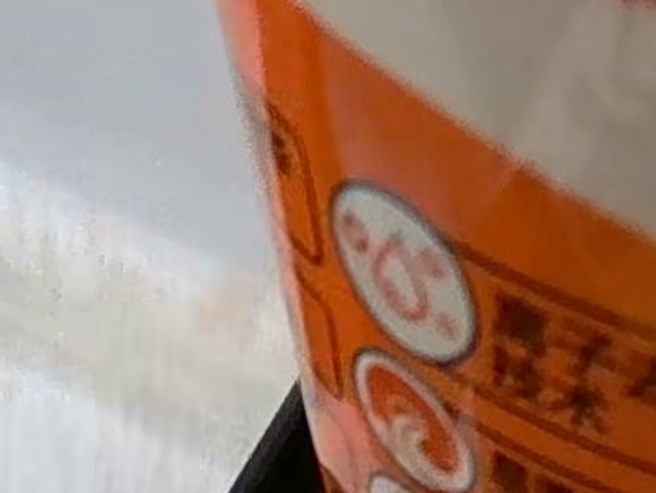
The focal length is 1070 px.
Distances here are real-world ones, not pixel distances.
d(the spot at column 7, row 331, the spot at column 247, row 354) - 7.5 centimeters.
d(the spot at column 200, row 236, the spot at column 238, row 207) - 1.4 centimeters.
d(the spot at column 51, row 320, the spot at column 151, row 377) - 3.2 centimeters.
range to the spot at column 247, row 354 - 27.7 centimeters.
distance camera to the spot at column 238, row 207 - 26.6 centimeters.
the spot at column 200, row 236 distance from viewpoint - 27.3 centimeters.
